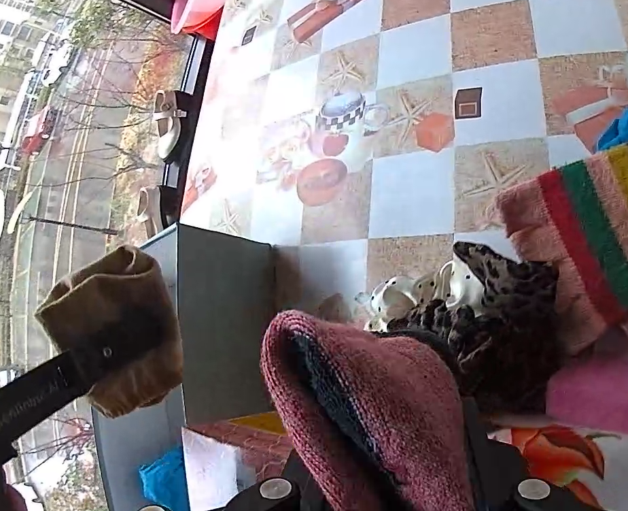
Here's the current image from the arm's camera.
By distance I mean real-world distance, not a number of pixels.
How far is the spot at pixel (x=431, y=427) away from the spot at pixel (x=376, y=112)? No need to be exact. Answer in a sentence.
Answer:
It comes to 0.28m.
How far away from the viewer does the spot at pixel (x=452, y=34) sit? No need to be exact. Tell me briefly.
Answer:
Maybe 0.29m.
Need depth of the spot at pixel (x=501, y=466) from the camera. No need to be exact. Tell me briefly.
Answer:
Depth: 0.08m.
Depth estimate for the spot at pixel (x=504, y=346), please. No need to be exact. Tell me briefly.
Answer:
About 0.18m from the camera.
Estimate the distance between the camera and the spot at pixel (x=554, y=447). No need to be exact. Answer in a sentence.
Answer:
The depth is 0.15m.
